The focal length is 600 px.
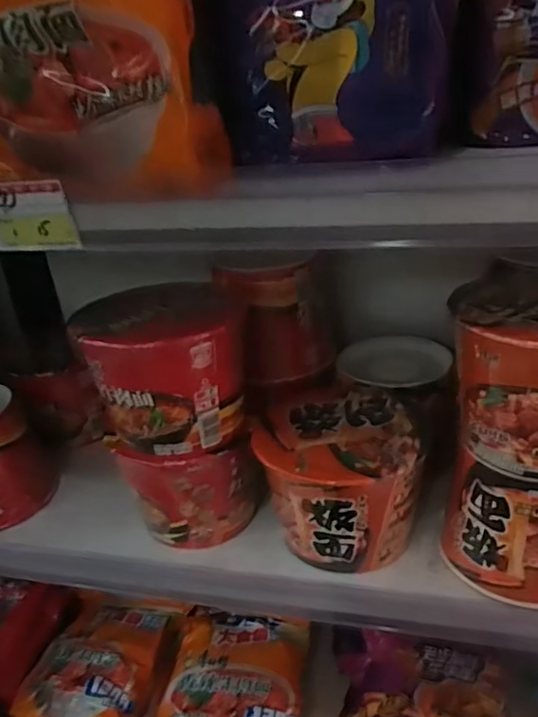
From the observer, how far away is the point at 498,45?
40.9 cm

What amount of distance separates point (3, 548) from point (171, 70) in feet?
1.531

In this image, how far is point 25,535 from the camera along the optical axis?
0.597 metres

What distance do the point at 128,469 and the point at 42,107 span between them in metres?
0.268

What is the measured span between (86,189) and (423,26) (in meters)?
0.216

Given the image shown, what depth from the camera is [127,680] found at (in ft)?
2.161

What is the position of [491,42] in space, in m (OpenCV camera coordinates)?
(0.147, -0.205, 0.412)

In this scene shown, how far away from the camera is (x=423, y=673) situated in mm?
611

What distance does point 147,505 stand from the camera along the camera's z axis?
1.712 feet

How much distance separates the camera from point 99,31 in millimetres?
325

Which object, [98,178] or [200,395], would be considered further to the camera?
[200,395]

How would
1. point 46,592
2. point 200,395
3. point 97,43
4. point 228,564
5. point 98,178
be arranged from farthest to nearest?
point 46,592 > point 228,564 > point 200,395 > point 98,178 > point 97,43

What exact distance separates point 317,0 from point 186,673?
0.633 meters

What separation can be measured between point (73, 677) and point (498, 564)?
20.39 inches

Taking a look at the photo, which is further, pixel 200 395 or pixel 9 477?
pixel 9 477

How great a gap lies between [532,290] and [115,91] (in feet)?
0.951

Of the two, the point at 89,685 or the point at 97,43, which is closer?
the point at 97,43

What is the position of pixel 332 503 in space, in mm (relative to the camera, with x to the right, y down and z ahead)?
(49, 112, 442)

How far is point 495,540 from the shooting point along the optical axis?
420 millimetres

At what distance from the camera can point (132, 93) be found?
33.3 centimetres

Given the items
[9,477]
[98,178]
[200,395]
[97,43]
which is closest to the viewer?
[97,43]

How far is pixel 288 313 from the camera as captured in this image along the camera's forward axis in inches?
22.50

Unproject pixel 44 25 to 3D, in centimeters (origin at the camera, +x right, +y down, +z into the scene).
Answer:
(-10.8, -15.9, 32.1)
